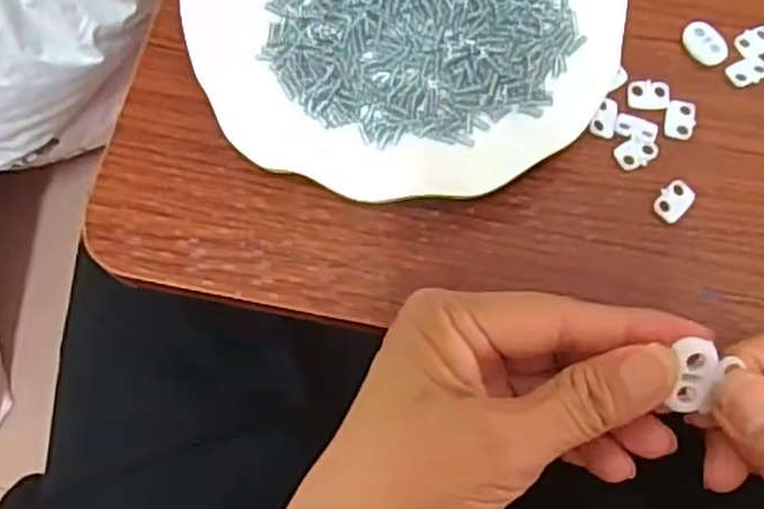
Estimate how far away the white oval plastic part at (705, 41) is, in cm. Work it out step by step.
Opposite edges: (686, 25), (723, 62)
Physical span ≈ 2.4 cm
Apparent span = √((723 - 686)² + (62 - 25)²) = 52 px
Focal length ≈ 770 px
Depth = focal length · physical span / apparent span = 770 · 2.4 / 52 = 35.5 cm
